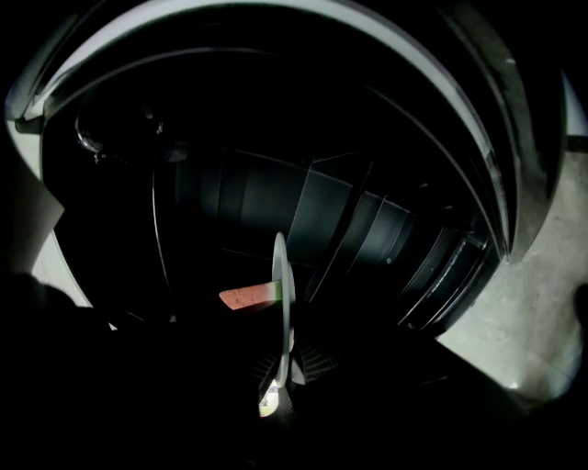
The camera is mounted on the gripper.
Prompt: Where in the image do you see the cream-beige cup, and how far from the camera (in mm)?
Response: No cream-beige cup visible

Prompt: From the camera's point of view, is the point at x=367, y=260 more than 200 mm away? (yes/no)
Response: Yes

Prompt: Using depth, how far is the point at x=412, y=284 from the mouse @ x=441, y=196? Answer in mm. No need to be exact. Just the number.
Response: Mouse not visible

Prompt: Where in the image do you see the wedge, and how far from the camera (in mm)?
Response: x=245, y=296, 140 mm

